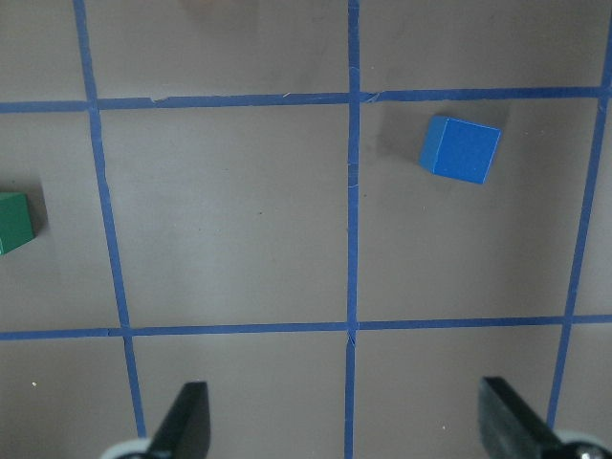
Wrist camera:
From the viewpoint of someone standing in front of the camera but facing toward the lens, on which side, right or left, does the blue block at (457,150) sit relative to the green block at (15,225)?
left
For a narrow frame that holds only half the photo, left or right, which half should go in so the blue block at (457,150) is excluded?
left
If y counts upward from the bottom of the image, does min(y of the green block at (15,225), y of the blue block at (457,150)) equal the y of the green block at (15,225)?
yes
If a waterline drawn on the image rose steadily from its bottom edge, which of the blue block at (457,150) or the green block at (15,225) would it reach first?
the green block
